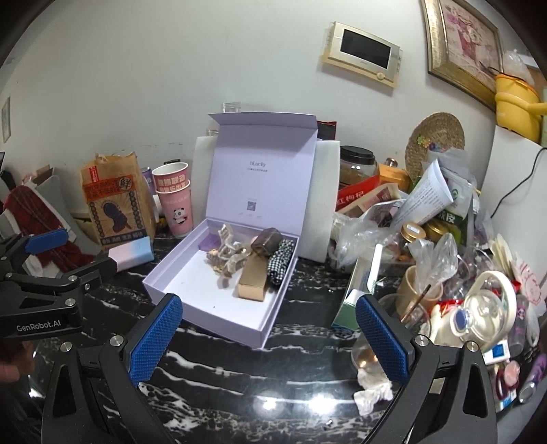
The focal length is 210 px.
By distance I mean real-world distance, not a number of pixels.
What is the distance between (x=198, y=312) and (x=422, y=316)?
1.058 feet

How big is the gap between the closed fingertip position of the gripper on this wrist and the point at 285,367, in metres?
0.206

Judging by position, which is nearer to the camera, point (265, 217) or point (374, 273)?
point (374, 273)

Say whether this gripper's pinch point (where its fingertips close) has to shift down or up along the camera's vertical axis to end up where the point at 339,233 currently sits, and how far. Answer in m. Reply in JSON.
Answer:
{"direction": "up", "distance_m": 0.036}

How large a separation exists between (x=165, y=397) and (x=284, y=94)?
29.02 inches

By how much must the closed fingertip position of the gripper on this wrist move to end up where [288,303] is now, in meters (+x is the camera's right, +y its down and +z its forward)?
(0.033, 0.088, 0.230)

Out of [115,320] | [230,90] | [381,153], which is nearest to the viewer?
[115,320]

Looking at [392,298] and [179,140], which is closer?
[392,298]

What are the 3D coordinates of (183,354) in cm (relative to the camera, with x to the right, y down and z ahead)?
(-13.3, 18.7, 26.6)

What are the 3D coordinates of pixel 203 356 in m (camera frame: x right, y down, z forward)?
(-0.100, 0.186, 0.269)

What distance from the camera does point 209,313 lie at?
0.896ft

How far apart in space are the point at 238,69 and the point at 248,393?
754mm

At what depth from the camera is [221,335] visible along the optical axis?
30.1 cm

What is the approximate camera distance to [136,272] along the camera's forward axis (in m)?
0.400

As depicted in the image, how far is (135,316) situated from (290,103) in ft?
2.158

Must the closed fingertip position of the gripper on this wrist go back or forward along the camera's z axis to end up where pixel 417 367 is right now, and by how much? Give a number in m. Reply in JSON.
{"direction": "back", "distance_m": 0.079}

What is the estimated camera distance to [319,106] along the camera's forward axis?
53.0 centimetres

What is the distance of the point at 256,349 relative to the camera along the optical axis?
28.4 centimetres

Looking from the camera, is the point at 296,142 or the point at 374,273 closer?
the point at 374,273

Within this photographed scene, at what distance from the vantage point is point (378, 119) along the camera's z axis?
524 mm

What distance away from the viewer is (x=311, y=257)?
438 mm

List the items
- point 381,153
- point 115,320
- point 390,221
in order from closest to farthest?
point 115,320 < point 390,221 < point 381,153

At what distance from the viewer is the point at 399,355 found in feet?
0.200

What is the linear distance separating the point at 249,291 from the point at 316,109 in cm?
53.1

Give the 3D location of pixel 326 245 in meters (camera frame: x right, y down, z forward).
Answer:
(0.114, 0.025, 0.413)

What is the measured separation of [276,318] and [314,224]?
195 millimetres

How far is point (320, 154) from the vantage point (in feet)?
1.240
